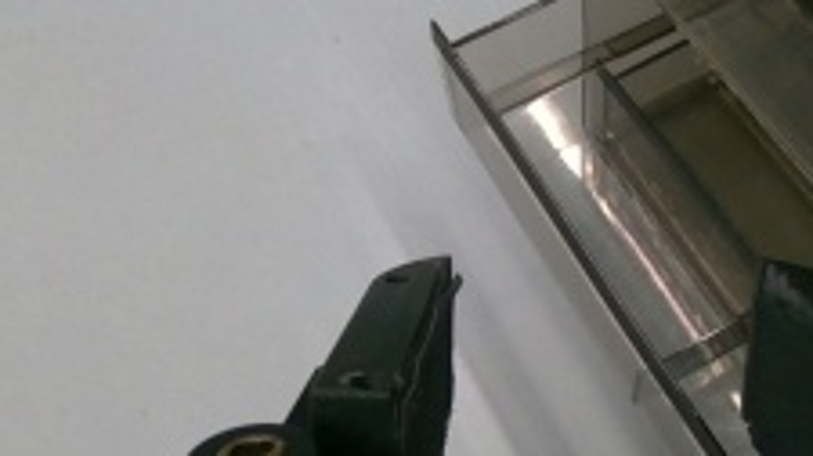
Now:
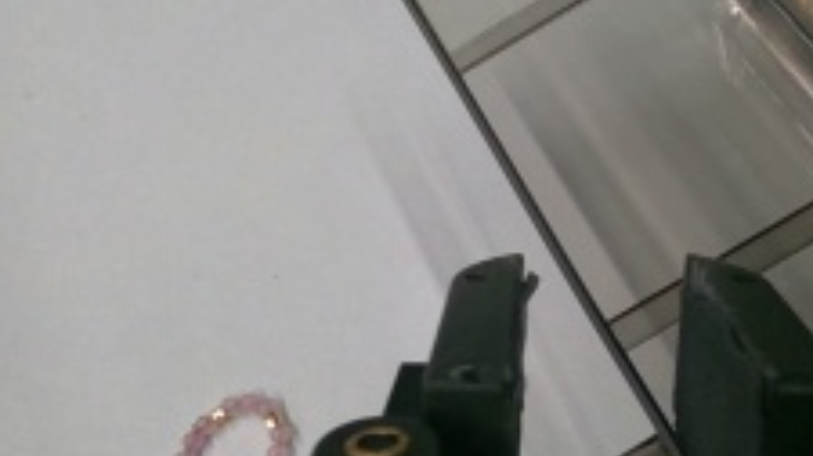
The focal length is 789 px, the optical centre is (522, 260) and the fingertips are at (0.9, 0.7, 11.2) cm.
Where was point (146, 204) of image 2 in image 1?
[14, 334]
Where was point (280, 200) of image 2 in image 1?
[154, 332]
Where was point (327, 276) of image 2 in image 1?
[199, 413]
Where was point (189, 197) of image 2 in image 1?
[60, 327]
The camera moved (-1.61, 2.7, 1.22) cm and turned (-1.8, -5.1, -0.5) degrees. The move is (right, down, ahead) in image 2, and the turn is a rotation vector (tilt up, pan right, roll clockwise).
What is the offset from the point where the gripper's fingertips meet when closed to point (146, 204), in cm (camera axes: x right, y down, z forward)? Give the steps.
Match in image 1: (14, 334)
Lens distortion: small
Corrected for the turn = (14, 334) rotated by (1.8, 5.1, 0.5) degrees = (109, 302)
Parallax in y = 302 − 204 = 98 px
Pixels from centre = 302 − 260 = 42 px
Depth = (focal length × move down − pixels from centre × move ahead) / parallax = (789 × 2.7 − 42 × 1.22) / 98 = (2130.3 − 51.24) / 98 = 2079.06 / 98 = 21.2 cm
Right of the camera = (x − centre x) × depth / focal length = (146 − 522) × 21.2 / 789 = -10.1 cm
Down from the camera = (y − centre y) × depth / focal length = (204 − 260) × 21.2 / 789 = -1.5 cm
Offset = (right, down, depth) − fingertips = (-10.1, -1.5, 21.2) − (0.9, 0.7, 11.2) = (-11.0, -2.2, 10.0) cm
Would closing now pinch that exact spot? no
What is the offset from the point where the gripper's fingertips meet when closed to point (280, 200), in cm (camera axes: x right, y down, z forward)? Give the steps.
Match in image 1: (154, 332)
Lens distortion: small
Corrected for the turn = (154, 332) rotated by (1.8, 5.1, 0.5) degrees = (237, 302)
Parallax in y = 302 − 200 = 102 px
Pixels from centre = 302 − 260 = 42 px
Depth = (focal length × move down − pixels from centre × move ahead) / parallax = (789 × 2.7 − 42 × 1.22) / 102 = (2130.3 − 51.24) / 102 = 2079.06 / 102 = 20.4 cm
Right of the camera = (x − centre x) × depth / focal length = (280 − 522) × 20.4 / 789 = -6.3 cm
Down from the camera = (y − centre y) × depth / focal length = (200 − 260) × 20.4 / 789 = -1.6 cm
Offset = (right, down, depth) − fingertips = (-6.3, -1.6, 20.4) − (0.9, 0.7, 11.2) = (-7.2, -2.3, 9.2) cm
Would closing now pinch that exact spot? no
